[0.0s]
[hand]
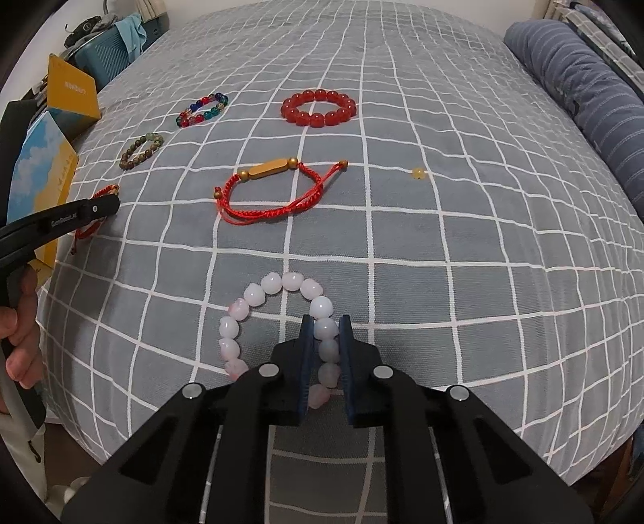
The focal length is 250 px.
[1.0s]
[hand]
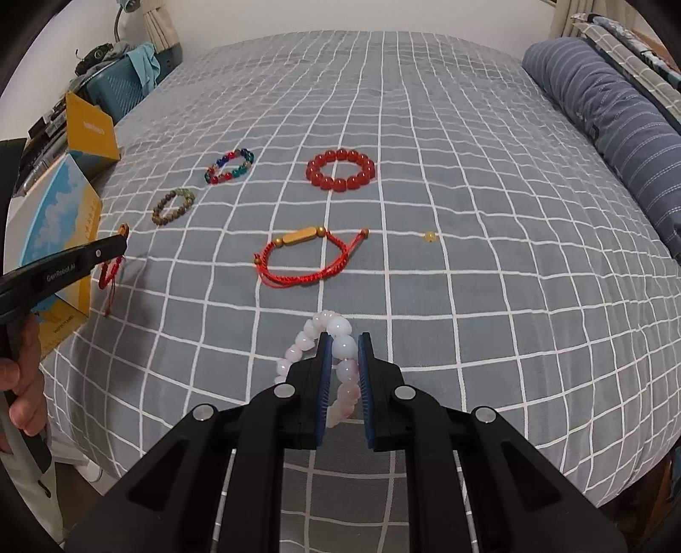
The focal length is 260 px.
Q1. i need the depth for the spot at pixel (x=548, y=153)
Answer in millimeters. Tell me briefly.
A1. Approximately 323 millimetres.

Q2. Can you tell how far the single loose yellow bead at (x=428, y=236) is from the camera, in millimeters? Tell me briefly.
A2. Roughly 213 millimetres.

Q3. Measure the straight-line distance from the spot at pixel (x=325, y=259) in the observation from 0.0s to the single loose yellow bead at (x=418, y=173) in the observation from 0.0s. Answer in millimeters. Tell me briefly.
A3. My estimate is 98 millimetres.

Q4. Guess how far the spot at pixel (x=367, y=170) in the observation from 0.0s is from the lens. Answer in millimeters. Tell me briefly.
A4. Its depth is about 168 millimetres.

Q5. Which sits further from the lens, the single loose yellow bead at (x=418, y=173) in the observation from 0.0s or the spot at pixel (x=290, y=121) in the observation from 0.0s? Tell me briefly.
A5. The farther one is the spot at pixel (x=290, y=121) in the observation from 0.0s.

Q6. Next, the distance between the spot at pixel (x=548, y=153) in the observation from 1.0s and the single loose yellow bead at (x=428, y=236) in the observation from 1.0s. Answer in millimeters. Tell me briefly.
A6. Roughly 360 millimetres in a straight line.

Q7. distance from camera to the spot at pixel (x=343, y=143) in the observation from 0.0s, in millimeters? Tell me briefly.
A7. Somewhere near 181 millimetres.

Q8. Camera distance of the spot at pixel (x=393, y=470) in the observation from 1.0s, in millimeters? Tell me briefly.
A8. Around 127 millimetres.

